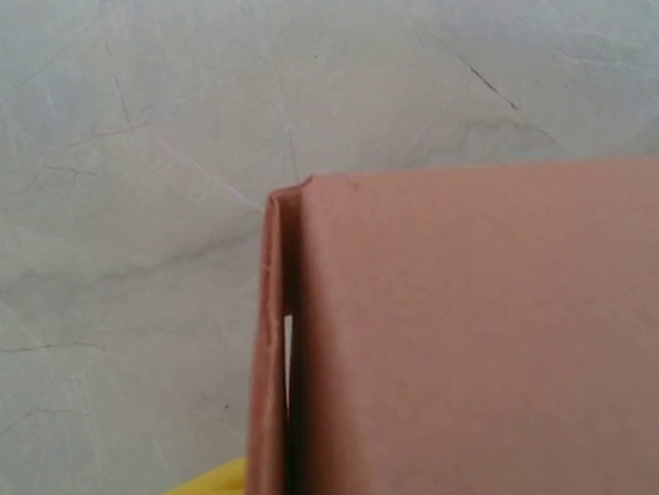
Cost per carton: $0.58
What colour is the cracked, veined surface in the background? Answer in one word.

Grey

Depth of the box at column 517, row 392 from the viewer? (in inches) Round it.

Around 2 in.

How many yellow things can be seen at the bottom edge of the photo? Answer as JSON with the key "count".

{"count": 1}

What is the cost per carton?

The cost per carton is $0.58.

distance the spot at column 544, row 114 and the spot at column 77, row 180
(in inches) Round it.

Close to 5 in.

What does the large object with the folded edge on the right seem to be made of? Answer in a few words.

Cardboard or thick paper

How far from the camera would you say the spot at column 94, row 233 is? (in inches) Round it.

Estimated at 5 in.

